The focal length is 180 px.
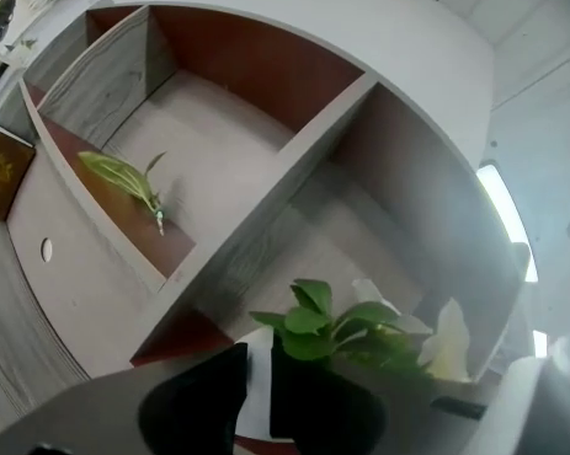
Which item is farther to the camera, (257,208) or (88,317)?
(88,317)

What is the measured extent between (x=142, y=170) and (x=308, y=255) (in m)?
0.268

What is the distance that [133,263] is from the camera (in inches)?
3.36

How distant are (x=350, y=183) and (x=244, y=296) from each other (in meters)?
0.206

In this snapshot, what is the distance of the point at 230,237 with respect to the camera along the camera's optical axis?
10.0 centimetres

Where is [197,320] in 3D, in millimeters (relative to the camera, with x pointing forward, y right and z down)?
(186, -102, 109)

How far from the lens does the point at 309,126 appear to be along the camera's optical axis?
0.109 meters

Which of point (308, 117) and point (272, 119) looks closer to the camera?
point (308, 117)

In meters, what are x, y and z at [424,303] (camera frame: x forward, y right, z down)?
(0.242, 0.217, 0.107)

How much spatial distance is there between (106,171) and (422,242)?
388 mm

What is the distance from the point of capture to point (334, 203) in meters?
0.248

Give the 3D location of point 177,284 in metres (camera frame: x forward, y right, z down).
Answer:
(0.087, -0.058, 0.030)

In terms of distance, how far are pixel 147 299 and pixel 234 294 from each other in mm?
130

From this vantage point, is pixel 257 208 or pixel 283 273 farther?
pixel 283 273

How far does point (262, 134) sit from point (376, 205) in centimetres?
18.4

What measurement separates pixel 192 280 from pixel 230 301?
5.57 inches

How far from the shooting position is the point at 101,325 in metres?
0.183

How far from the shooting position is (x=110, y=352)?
0.581ft

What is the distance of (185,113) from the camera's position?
245 mm

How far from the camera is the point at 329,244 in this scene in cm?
24.0

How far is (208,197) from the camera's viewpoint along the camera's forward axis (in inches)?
9.10
